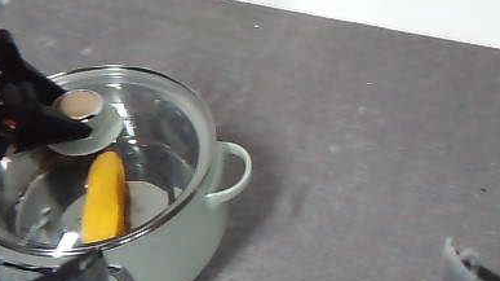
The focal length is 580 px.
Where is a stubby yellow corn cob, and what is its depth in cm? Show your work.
Location: (102, 218)
Opposite edges: (86, 196), (125, 198)
Size in pixels = √((125 - 86)² + (198 - 196)²) = 39 px
Physical size ≈ 3.7 cm
Distance = focal length · physical size / size in pixels = 580 · 3.7 / 39 = 55.0 cm
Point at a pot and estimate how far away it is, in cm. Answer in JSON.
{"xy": [22, 198], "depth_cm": 61.0}
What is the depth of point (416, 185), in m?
0.696
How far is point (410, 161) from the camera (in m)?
0.723
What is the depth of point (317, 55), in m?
0.861
